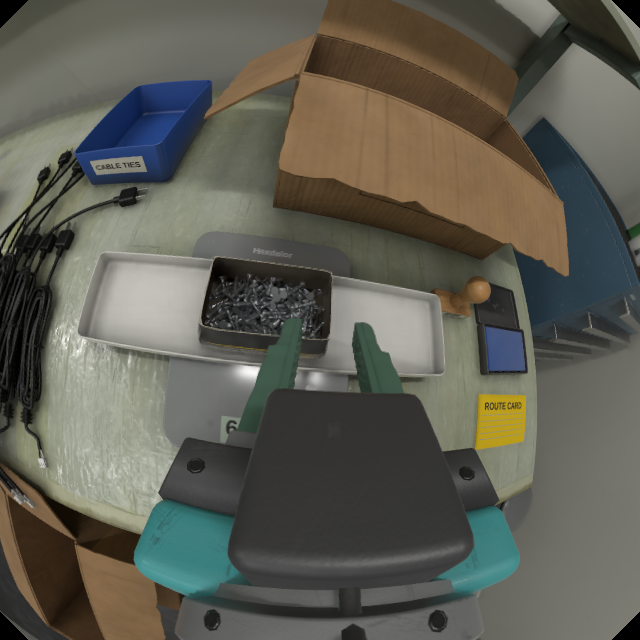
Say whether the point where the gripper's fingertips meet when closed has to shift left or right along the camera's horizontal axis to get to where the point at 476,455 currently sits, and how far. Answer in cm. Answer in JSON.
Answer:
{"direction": "right", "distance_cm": 3.8}

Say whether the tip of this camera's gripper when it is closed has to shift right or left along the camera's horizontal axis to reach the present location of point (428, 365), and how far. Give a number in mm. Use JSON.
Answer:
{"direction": "right", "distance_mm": 114}

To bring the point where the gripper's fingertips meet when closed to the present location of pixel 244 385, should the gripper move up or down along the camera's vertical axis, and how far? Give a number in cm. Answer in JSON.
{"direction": "down", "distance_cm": 5.0}

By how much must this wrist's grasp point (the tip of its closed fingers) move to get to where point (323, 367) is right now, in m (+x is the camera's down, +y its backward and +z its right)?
(0.036, -0.070, -0.002)

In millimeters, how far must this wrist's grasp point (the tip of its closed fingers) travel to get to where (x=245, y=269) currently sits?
103

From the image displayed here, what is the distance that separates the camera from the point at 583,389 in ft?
2.271

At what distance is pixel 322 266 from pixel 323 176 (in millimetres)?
131

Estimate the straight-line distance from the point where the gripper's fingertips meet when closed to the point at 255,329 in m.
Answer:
0.078

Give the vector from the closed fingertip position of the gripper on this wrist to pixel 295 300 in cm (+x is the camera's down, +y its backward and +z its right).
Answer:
(-2.6, -7.4, -2.8)

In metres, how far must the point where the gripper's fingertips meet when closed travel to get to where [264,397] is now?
0.083

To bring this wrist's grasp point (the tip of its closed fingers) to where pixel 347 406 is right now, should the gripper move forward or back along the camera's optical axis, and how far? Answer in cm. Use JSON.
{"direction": "back", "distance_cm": 12.3}

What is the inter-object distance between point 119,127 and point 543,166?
85.6 cm

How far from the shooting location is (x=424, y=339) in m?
0.274

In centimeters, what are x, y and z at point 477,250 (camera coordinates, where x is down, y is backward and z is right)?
(-10.8, -34.6, 24.6)

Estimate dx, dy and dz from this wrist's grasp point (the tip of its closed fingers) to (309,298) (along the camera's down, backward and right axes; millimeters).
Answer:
(-27, -68, -15)

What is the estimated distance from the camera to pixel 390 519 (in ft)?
0.082

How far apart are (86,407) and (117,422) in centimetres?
4.4

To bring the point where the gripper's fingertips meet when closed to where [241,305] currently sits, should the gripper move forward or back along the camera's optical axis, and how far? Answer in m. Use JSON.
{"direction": "forward", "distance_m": 0.048}

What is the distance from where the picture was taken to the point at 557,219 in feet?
0.659

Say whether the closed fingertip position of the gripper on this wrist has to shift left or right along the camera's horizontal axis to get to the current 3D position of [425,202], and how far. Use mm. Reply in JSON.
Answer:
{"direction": "right", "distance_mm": 69}
